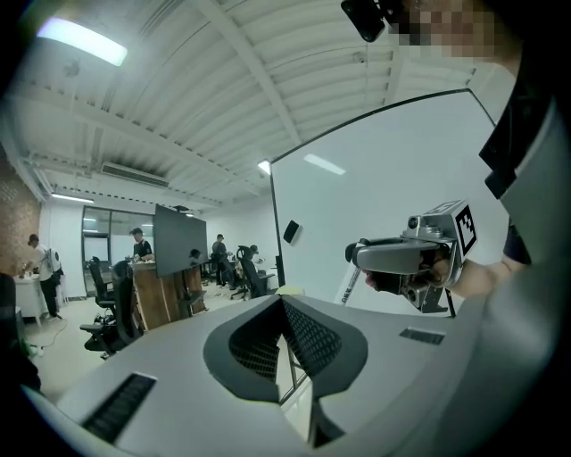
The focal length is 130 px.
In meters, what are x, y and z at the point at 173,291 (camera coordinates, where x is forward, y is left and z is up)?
(1.518, 1.588, -0.953)

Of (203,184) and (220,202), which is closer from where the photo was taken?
(203,184)

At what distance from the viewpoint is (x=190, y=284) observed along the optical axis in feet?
5.839

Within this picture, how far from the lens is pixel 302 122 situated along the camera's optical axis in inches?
71.25

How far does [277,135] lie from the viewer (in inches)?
80.45

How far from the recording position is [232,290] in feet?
11.336

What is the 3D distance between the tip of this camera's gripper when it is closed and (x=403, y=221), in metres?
0.520

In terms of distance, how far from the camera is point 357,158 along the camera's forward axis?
49.6cm

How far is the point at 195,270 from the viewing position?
1.919m

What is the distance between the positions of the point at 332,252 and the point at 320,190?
28.5 centimetres

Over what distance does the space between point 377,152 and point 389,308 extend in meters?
0.631

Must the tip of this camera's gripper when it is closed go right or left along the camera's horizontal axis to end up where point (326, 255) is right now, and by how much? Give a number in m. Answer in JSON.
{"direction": "right", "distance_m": 0.184}

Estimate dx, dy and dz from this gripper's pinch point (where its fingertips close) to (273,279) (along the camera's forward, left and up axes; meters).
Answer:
(2.957, 0.242, -1.233)

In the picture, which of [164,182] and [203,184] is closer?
[164,182]

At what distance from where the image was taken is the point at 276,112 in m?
1.571

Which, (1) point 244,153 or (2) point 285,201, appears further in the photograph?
(1) point 244,153

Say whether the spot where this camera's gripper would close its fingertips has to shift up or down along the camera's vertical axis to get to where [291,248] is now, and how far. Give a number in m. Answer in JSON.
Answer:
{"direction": "down", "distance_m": 0.066}

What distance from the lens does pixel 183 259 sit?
143.2cm

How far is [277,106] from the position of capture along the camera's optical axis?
1290 millimetres

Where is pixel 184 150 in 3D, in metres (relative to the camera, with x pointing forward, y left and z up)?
(1.831, 1.703, 1.299)

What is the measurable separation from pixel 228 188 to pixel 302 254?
154.22 inches

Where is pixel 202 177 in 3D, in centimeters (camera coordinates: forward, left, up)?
(294.5, 198.6, 120.5)

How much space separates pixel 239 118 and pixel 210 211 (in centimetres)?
428.4

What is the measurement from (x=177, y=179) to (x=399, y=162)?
398.3 centimetres

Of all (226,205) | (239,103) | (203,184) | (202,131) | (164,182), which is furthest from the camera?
(226,205)

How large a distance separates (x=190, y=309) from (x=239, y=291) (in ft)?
5.430

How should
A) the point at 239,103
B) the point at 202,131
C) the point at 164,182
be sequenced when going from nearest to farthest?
the point at 239,103 → the point at 202,131 → the point at 164,182
